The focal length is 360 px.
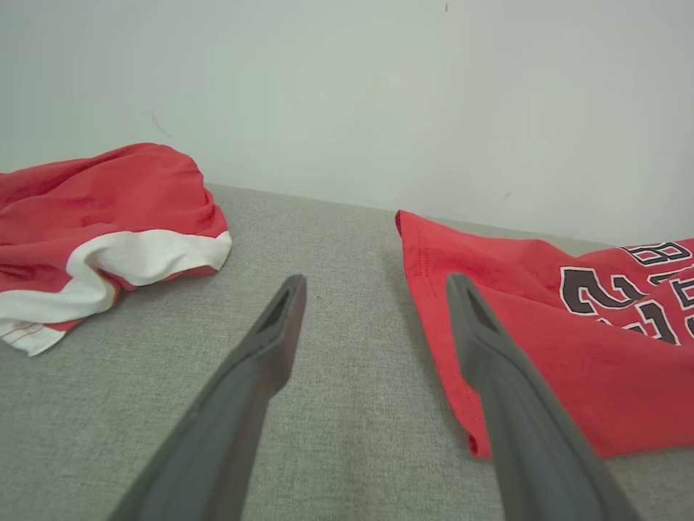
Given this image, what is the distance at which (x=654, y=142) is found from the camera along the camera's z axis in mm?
513

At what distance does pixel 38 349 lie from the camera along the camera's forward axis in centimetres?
18.3

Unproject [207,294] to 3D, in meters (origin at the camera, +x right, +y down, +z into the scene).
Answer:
(-0.090, 0.022, 0.234)

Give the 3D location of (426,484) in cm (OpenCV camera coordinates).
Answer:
(3.5, 9.9, 15.6)

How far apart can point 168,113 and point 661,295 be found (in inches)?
24.06

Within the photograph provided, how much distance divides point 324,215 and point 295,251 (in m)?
0.08

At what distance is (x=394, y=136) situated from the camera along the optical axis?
0.52 meters

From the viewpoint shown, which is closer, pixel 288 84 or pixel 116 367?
pixel 116 367

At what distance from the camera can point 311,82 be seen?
0.48 metres

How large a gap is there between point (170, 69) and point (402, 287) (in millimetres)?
452

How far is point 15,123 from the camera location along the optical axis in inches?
20.30

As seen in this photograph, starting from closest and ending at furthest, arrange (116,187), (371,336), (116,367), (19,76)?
(116,367)
(371,336)
(116,187)
(19,76)

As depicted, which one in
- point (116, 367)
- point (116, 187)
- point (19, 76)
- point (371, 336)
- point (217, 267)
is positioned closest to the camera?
point (116, 367)

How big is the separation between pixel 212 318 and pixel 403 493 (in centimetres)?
14.0

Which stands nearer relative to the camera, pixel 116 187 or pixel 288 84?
pixel 116 187

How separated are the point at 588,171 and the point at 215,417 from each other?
65.2cm

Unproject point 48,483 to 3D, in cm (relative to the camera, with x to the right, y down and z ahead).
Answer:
(-11.9, 8.8, 14.2)

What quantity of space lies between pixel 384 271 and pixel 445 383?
111mm

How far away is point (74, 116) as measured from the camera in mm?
510

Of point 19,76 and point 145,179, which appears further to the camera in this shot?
point 19,76

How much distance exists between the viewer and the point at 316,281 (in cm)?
25.7

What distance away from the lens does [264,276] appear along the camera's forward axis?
0.26 m

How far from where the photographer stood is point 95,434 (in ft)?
0.52
